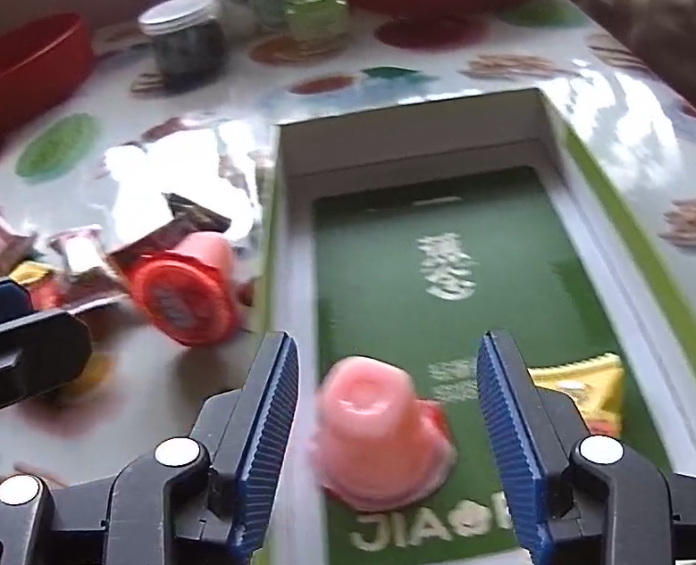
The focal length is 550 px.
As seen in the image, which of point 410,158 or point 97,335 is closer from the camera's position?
point 97,335

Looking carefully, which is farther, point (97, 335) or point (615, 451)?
point (97, 335)

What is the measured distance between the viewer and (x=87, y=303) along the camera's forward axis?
0.808 feet

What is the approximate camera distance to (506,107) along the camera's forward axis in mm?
278

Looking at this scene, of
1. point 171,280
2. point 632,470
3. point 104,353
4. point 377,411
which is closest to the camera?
point 632,470

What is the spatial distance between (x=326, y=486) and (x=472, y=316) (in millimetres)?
90

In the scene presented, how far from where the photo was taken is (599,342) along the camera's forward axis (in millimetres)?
199

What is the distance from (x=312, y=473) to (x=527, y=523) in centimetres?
12.2

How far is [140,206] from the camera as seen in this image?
0.32 meters

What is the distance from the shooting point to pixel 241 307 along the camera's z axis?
0.818 ft

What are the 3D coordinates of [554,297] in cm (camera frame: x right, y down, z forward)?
(8.5, 0.8, 21.8)

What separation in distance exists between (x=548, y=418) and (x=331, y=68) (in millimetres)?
375

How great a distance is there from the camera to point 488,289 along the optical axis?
22.8 cm

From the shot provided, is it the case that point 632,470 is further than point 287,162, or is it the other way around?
point 287,162

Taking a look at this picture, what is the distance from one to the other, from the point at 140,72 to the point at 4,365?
447mm

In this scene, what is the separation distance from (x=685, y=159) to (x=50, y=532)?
12.58 inches

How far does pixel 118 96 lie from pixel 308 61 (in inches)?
7.03

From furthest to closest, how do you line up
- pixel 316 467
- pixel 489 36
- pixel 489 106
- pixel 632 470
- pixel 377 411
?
pixel 489 36
pixel 489 106
pixel 316 467
pixel 377 411
pixel 632 470

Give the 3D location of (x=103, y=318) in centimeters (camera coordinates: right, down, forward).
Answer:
(-12.3, 2.1, 25.9)

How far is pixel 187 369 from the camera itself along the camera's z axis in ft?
0.76

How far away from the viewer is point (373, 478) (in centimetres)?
16.5

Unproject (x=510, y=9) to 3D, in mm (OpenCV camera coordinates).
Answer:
(150, -251, 448)

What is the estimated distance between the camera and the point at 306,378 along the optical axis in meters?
0.21
